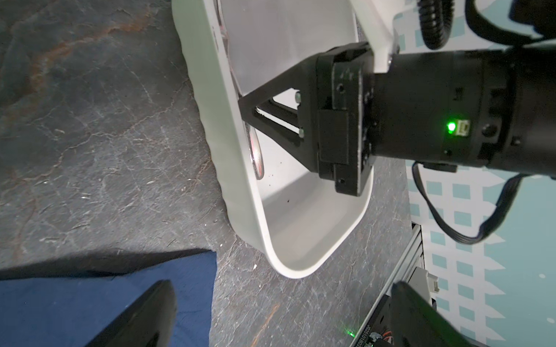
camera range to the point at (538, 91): 96 mm
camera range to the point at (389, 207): 471 mm
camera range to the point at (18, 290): 130 mm
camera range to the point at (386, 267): 476 mm
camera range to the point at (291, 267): 189 mm
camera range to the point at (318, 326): 328 mm
